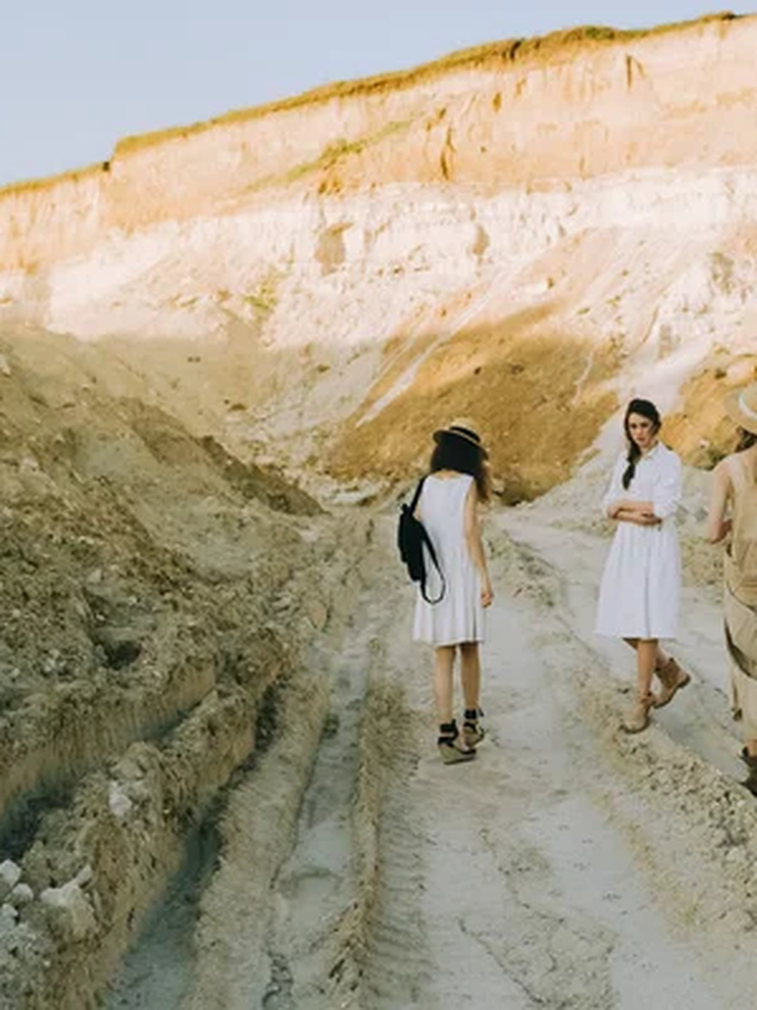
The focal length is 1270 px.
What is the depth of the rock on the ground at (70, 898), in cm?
376.0
